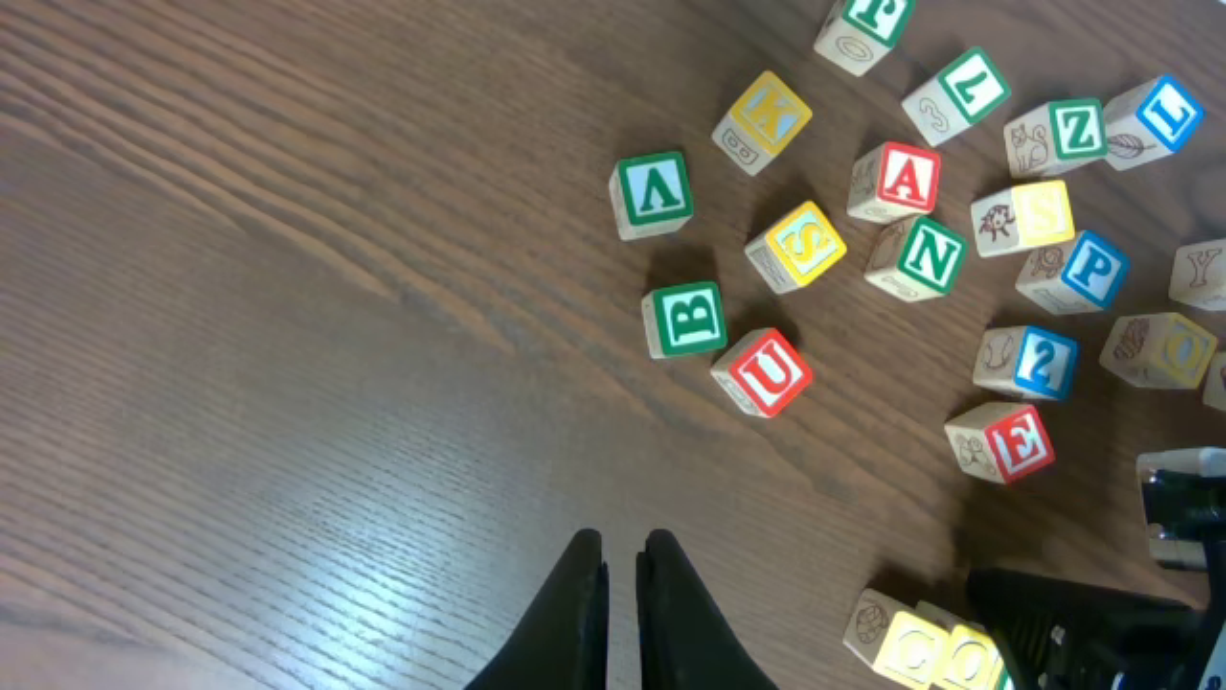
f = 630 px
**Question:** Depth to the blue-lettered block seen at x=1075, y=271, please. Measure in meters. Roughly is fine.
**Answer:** 0.30 meters.

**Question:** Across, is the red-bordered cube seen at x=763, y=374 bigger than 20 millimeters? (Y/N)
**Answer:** Y.

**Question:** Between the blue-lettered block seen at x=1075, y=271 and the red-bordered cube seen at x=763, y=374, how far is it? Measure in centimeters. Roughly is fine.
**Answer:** 17 centimeters.

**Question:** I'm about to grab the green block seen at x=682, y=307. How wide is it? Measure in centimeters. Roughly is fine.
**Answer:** 3 centimeters.

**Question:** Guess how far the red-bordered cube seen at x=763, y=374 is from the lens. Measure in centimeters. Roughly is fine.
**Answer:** 28 centimeters.

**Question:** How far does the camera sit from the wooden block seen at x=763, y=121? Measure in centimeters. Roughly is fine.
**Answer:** 28 centimeters.

